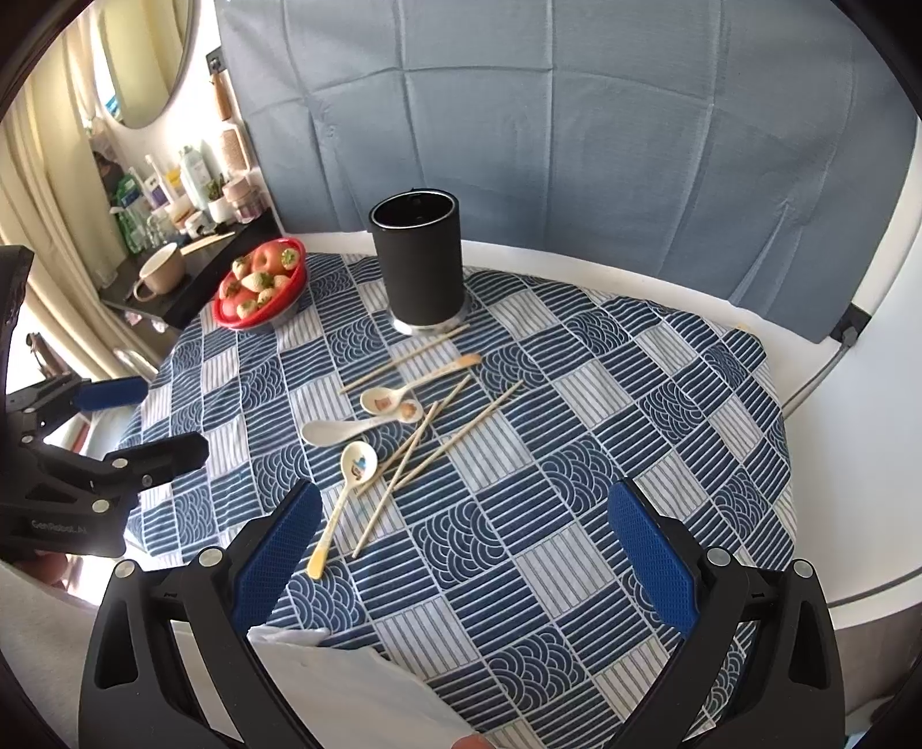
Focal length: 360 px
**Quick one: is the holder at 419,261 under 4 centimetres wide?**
No

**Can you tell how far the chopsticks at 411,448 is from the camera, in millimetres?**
366

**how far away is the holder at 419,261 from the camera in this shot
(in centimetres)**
39.1

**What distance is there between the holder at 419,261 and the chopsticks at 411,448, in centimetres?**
21.0

